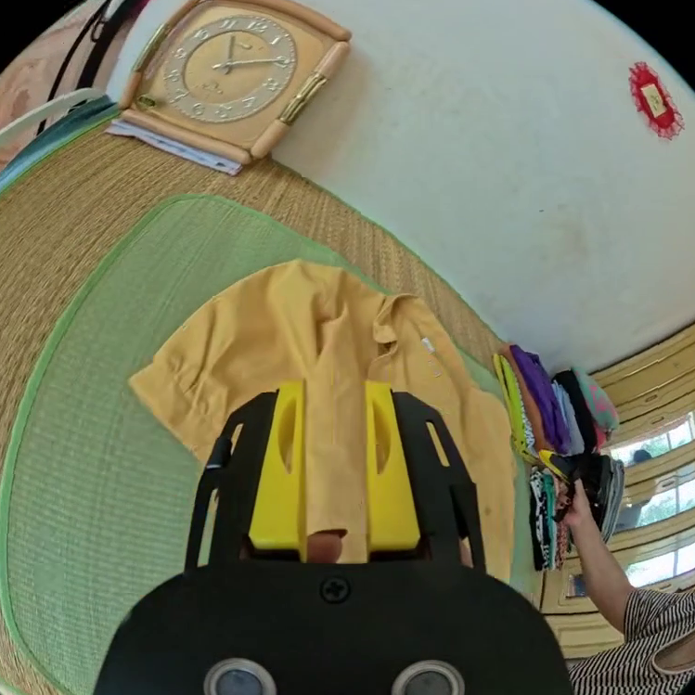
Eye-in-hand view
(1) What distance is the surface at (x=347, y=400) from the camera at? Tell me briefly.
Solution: The camera is 312 millimeters from the surface at (x=347, y=400).
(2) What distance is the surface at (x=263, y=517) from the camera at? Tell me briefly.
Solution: The camera is 58 millimeters from the surface at (x=263, y=517).
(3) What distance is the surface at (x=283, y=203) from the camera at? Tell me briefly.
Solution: The camera is 443 millimeters from the surface at (x=283, y=203).
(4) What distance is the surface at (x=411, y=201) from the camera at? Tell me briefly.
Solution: The camera is 594 millimeters from the surface at (x=411, y=201).
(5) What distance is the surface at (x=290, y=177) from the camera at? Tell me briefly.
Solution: The camera is 509 millimeters from the surface at (x=290, y=177).
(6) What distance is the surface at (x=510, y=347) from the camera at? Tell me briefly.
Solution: The camera is 837 millimeters from the surface at (x=510, y=347).
